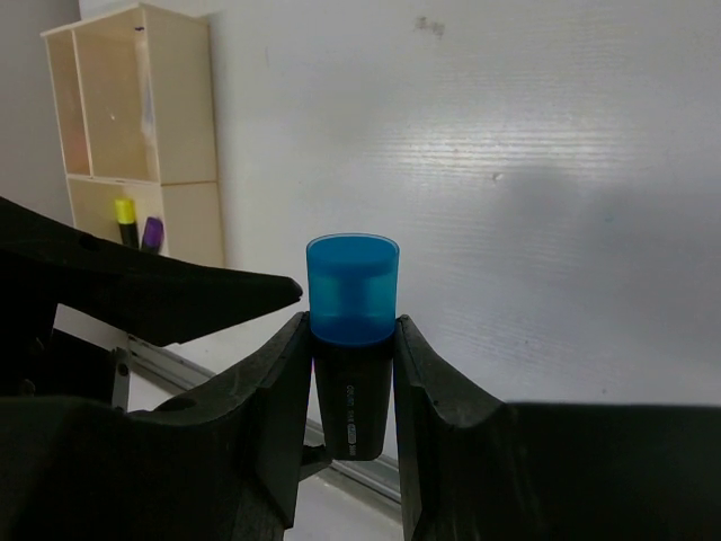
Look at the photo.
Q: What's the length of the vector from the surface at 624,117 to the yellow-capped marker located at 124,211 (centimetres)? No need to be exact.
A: Roughly 60 centimetres.
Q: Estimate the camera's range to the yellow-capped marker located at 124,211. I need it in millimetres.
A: Roughly 610 millimetres.
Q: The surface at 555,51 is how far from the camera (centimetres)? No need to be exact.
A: Roughly 28 centimetres.
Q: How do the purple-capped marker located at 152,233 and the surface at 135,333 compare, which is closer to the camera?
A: The surface at 135,333.
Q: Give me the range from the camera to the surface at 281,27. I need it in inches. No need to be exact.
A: Roughly 16 inches.
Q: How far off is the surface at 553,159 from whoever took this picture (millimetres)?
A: Roughly 294 millimetres.
